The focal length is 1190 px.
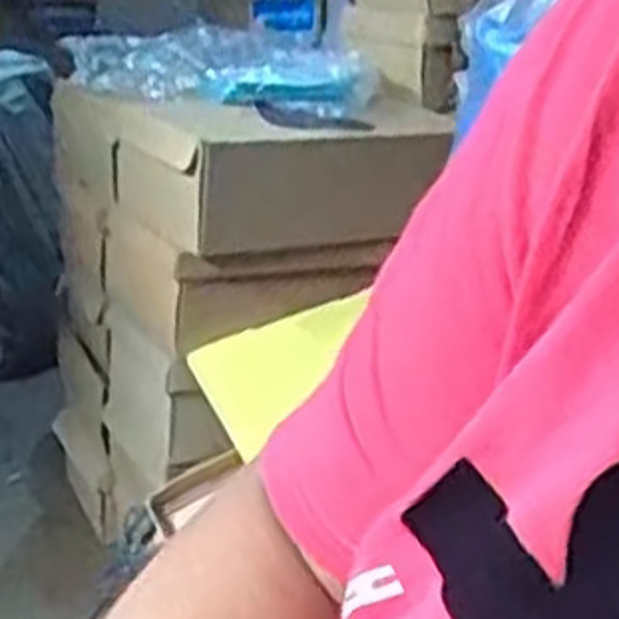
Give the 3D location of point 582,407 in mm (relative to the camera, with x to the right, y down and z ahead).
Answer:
(49, 18, 215)

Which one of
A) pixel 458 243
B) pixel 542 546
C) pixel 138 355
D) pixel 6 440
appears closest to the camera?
pixel 542 546

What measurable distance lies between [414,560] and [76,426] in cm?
115.5

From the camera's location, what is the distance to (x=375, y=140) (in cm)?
113.9

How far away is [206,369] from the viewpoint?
3.510ft

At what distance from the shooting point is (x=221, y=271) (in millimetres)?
1062

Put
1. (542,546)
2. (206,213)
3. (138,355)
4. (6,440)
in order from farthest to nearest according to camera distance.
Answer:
(6,440)
(138,355)
(206,213)
(542,546)

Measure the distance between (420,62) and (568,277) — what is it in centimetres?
106.8

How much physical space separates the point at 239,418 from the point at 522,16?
0.45 meters

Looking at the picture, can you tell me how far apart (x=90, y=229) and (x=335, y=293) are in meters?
0.29

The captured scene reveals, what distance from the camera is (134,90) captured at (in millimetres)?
1210

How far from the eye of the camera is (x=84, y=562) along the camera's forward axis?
129.1 centimetres

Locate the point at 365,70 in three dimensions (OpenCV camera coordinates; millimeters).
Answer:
(59, -252, 1263)

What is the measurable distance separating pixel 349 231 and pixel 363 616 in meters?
0.92

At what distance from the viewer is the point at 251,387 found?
1.09 metres

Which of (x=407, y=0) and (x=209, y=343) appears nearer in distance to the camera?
(x=209, y=343)

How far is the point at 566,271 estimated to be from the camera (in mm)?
231

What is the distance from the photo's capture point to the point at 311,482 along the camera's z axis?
0.34 m

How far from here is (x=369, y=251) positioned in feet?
3.75

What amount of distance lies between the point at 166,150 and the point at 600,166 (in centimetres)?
83.8

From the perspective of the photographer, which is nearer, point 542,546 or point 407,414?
point 542,546

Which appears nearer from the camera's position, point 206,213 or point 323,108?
point 206,213

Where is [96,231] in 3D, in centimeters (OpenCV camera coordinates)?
(-21.9, -8.0, 122.4)
